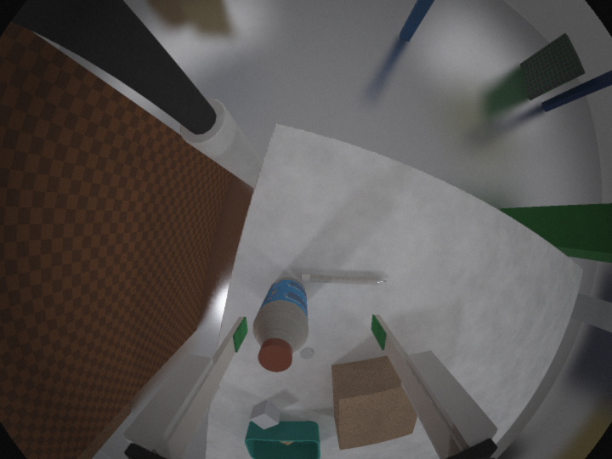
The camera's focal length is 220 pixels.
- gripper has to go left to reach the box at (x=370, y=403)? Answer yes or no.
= no
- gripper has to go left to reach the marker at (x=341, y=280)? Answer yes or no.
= no
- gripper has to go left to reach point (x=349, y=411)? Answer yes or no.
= no
